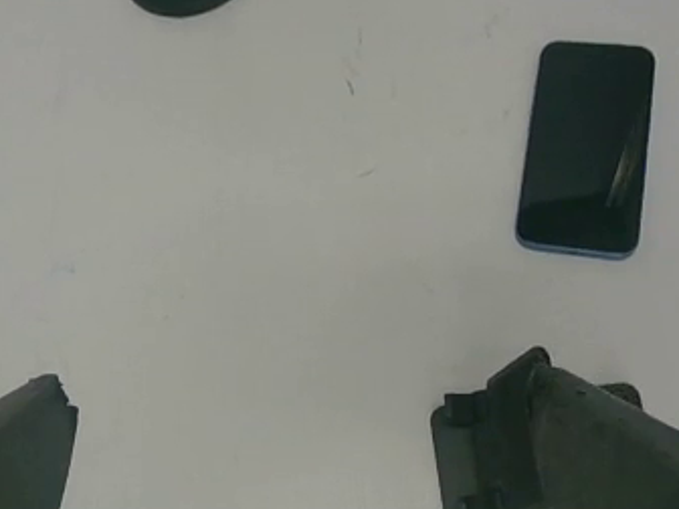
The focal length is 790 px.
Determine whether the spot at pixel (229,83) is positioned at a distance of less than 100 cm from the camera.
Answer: yes
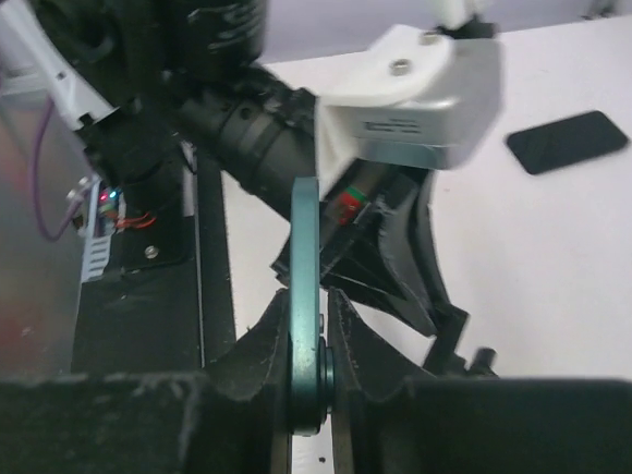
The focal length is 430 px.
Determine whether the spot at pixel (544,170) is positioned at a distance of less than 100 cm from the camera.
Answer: yes
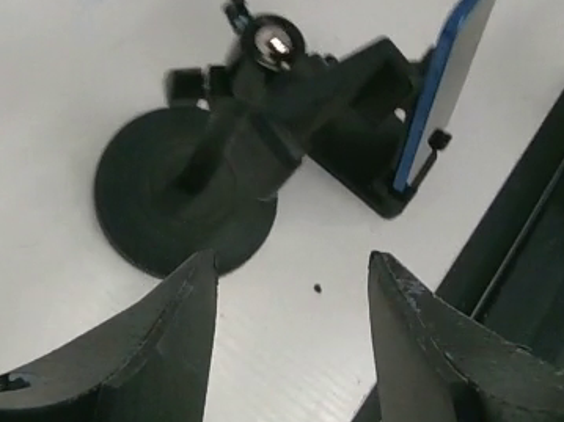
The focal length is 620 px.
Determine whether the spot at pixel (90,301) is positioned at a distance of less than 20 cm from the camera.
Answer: no
